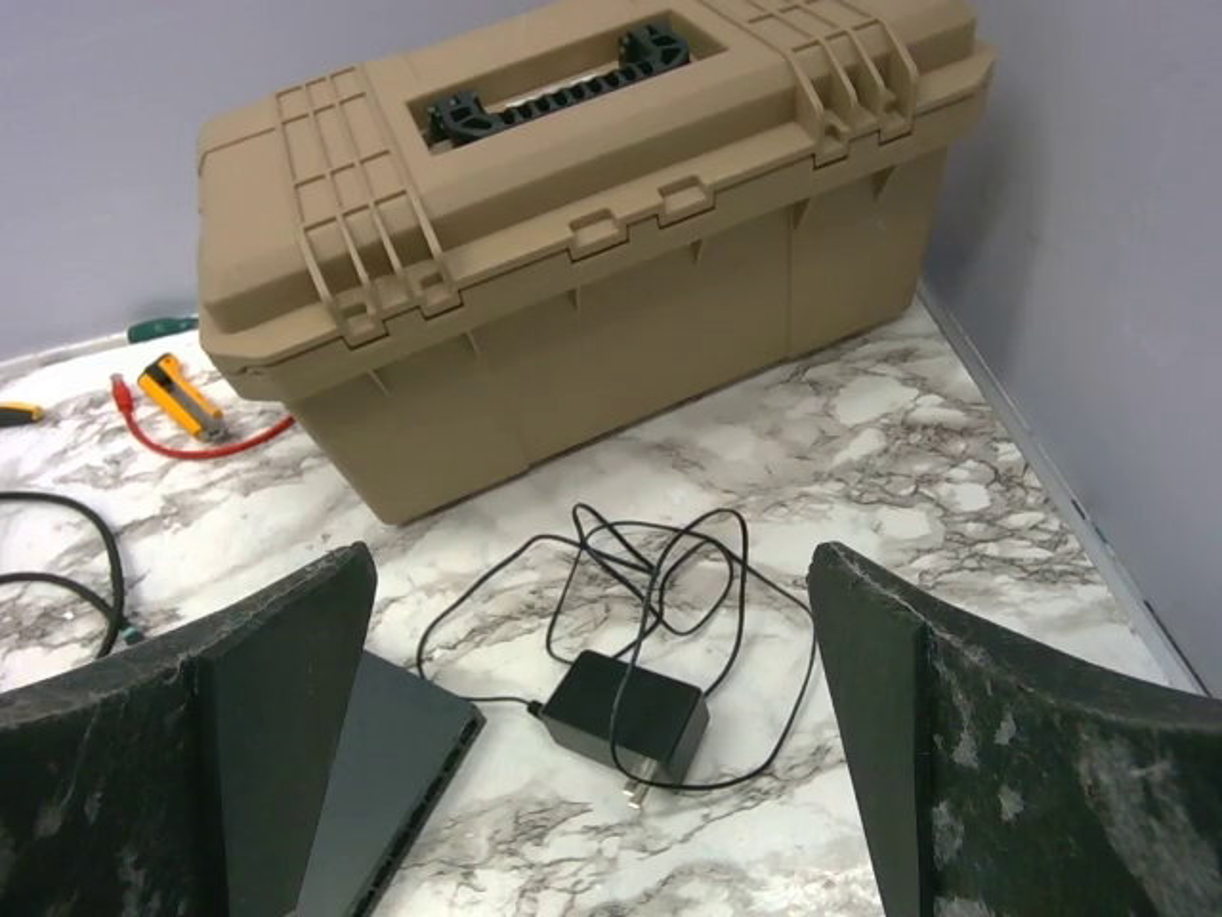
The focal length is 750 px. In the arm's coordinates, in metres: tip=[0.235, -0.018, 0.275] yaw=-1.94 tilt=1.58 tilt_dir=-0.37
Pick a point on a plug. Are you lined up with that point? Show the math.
Plug: pixel (663, 711)
Where the gripper would land if lowered straight down: (706, 872)
Gap right in the image ~ -0.012 m
Gap up in the image ~ 0.063 m
Image right, in the arm's axes = (cos(yaw), sin(yaw)) = (cos(-1.94), sin(-1.94)) = (-0.361, -0.933)
Image up, in the arm's axes = (-sin(yaw), cos(yaw)) = (0.933, -0.361)
Move = gap right * image right + gap up * image up = -0.012 * (-0.361, -0.933) + 0.063 * (0.933, -0.361) = (0.063, -0.012) m
New position = tip + move = (0.235, -0.018) + (0.063, -0.012) = (0.298, -0.030) m
Length of the move = sqrt(0.063**2 + (-0.012)**2) = 0.064 m
Lined up (within 0.02 m)? 0.064 >= 0.02, so no
